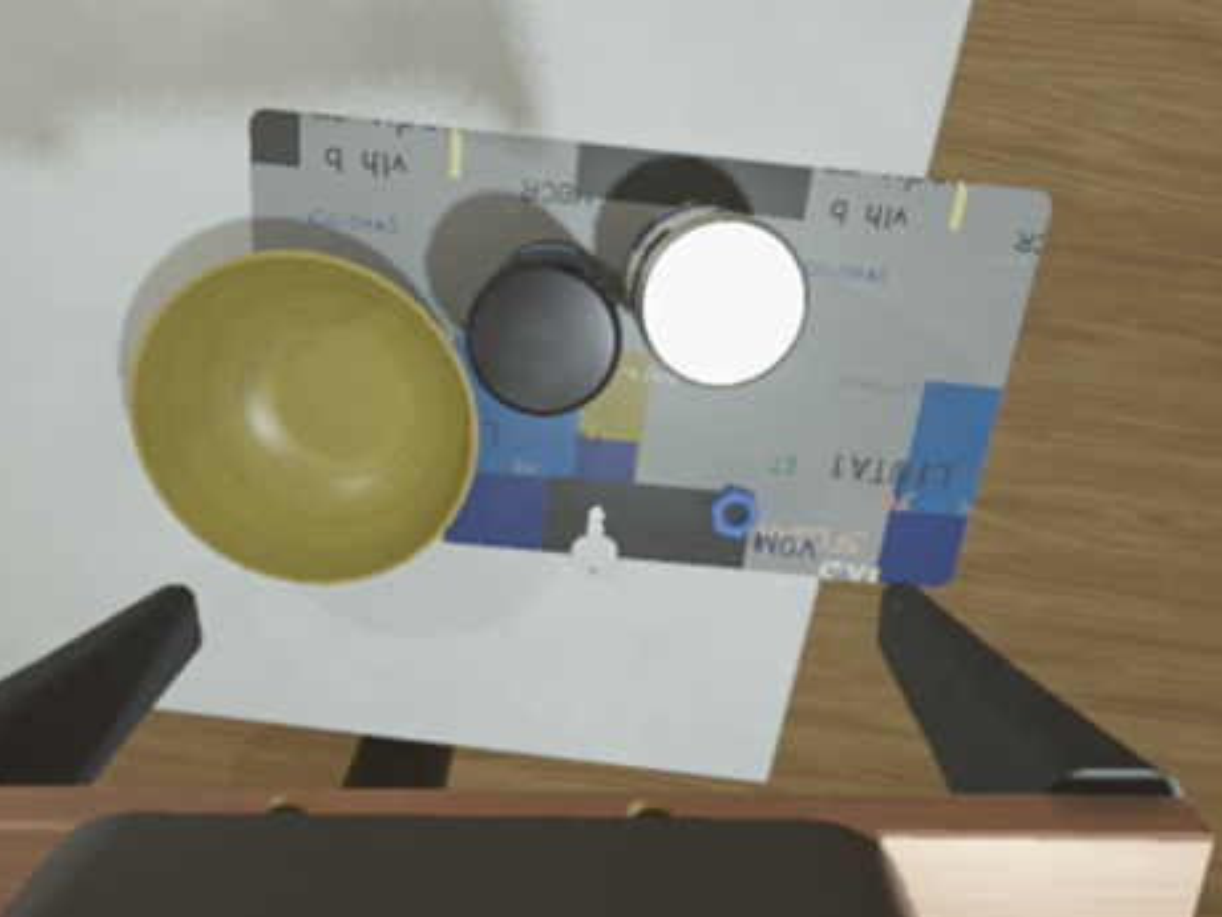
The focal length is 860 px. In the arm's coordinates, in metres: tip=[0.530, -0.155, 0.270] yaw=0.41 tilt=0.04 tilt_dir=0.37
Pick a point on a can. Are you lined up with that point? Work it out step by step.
Can: pixel (545, 330)
Where the gripper would land: (562, 346)
Gap right in the picture ≈ -0.007 m
Gap up in the picture ≈ 0.007 m
Picture right, in the arm's axes = (cos(yaw), sin(yaw)) = (cos(0.41), sin(0.41)) = (0.917, 0.399)
Picture up, in the arm's axes = (-sin(yaw), cos(yaw)) = (-0.399, 0.917)
Move = gap right × picture right + gap up × picture up = -0.007 × (0.917, 0.399) + 0.007 × (-0.399, 0.917) = (-0.009, 0.004) m
New position = tip + move = (0.530, -0.155) + (-0.009, 0.004) = (0.521, -0.151) m
Length of the move = √((-0.009)² + 0.004²) = 0.010 m
Lined up (within 0.02 m)? 0.010 < 0.02, so yes
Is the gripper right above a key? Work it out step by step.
Key: pixel (593, 548)
Where the gripper would land: (562, 346)
Gap right in the picture ≈ 0.011 m
Gap up in the picture ≈ -0.144 m
Picture right, in the arm's axes = (cos(yaw), sin(yaw)) = (cos(0.41), sin(0.41)) = (0.917, 0.399)
Picture up, in the arm's axes = (-sin(yaw), cos(yaw)) = (-0.399, 0.917)
Move = gap right × picture right + gap up × picture up = 0.011 × (0.917, 0.399) + (-0.144) × (-0.399, 0.917) = (0.068, -0.128) m
New position = tip + move = (0.530, -0.155) + (0.068, -0.128) = (0.598, -0.283) m
Length of the move = √(0.068² + (-0.128)²) = 0.145 m
Lined up (within 0.02 m)? 0.145 ≥ 0.02, so no
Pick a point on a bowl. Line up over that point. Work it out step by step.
Bowl: pixel (304, 418)
Where the gripper would land: (562, 346)
Gap right in the picture ≈ -0.150 m
Gap up in the picture ≈ -0.059 m
Picture right, in the arm's axes = (cos(yaw), sin(yaw)) = (cos(0.41), sin(0.41)) = (0.917, 0.399)
Picture up, in the arm's axes = (-sin(yaw), cos(yaw)) = (-0.399, 0.917)
Move = gap right × picture right + gap up × picture up = -0.150 × (0.917, 0.399) + (-0.059) × (-0.399, 0.917) = (-0.114, -0.114) m
New position = tip + move = (0.530, -0.155) + (-0.114, -0.114) = (0.416, -0.269) m
Length of the move = √((-0.114)² + (-0.114)²) = 0.161 m
Already lined up (within 0.02 m)? 0.161 ≥ 0.02, so no
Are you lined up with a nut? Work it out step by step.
Nut: pixel (739, 522)
Where the gripper would land: (562, 346)
Gap right in the picture ≈ 0.097 m
Gap up in the picture ≈ -0.127 m
Picture right, in the arm's axes = (cos(yaw), sin(yaw)) = (cos(0.41), sin(0.41)) = (0.917, 0.399)
Picture up, in the arm's axes = (-sin(yaw), cos(yaw)) = (-0.399, 0.917)
Move = gap right × picture right + gap up × picture up = 0.097 × (0.917, 0.399) + (-0.127) × (-0.399, 0.917) = (0.140, -0.078) m
New position = tip + move = (0.530, -0.155) + (0.140, -0.078) = (0.670, -0.233) m
Length of the move = √(0.140² + (-0.078)²) = 0.160 m
Lined up (within 0.02 m)? 0.160 ≥ 0.02, so no
